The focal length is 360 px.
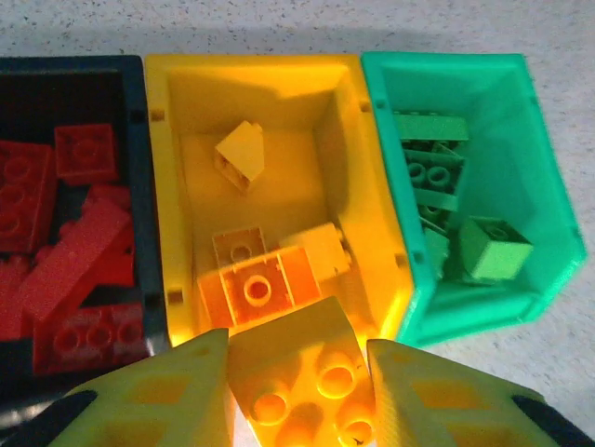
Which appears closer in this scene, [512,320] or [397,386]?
[397,386]

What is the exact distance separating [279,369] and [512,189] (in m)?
0.24

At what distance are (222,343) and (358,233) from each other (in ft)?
0.49

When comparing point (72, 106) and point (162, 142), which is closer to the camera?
point (162, 142)

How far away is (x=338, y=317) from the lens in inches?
3.53

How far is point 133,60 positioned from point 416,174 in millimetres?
189

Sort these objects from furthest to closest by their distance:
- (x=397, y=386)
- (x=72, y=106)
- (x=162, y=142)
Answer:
(x=72, y=106) → (x=162, y=142) → (x=397, y=386)

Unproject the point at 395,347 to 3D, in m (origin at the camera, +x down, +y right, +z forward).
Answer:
(0.028, 0.022, 0.081)

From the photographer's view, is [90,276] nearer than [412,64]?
Yes

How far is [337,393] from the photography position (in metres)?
0.08

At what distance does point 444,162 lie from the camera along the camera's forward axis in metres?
0.25

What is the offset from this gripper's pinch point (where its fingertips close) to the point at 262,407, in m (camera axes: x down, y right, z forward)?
(0.007, -0.009, -0.013)

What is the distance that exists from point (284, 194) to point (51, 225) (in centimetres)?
15.1

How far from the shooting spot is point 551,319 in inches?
11.62

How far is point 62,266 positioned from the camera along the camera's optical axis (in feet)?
0.57

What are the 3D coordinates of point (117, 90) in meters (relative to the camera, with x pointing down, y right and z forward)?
(-0.071, -0.096, 0.192)

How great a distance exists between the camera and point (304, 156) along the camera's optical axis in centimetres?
27.2

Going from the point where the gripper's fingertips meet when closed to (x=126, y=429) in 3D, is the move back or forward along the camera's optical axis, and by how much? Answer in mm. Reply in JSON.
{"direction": "back", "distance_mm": 35}

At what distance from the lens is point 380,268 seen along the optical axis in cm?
20.1

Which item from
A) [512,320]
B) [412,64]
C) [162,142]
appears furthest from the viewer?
[512,320]

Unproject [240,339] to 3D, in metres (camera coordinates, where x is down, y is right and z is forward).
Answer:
(0.029, -0.014, 0.089)

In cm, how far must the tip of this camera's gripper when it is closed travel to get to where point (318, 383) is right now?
1.2

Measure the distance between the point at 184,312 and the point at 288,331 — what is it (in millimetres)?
88

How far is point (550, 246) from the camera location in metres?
0.23

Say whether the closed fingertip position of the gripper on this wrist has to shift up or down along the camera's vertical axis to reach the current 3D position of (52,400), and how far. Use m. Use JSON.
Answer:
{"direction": "down", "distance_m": 0.051}

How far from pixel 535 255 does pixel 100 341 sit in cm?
27.9

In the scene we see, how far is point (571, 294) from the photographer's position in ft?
1.00
